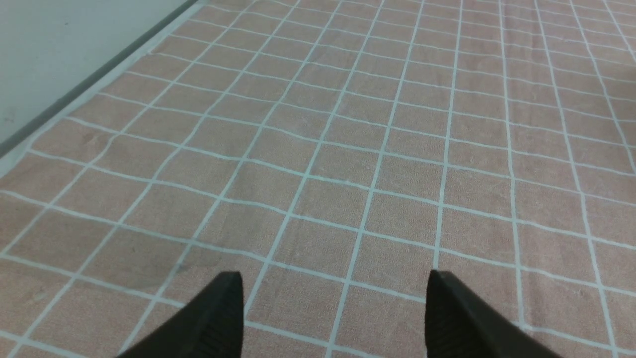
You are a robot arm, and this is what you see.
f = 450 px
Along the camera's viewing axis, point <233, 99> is 38 centimeters out.
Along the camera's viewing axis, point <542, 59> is 47 centimeters out.
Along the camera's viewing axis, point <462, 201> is 31 centimeters out.
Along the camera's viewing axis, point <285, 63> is 43 centimeters out.
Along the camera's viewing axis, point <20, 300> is 23 centimeters out.
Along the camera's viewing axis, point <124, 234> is 27 centimeters out.
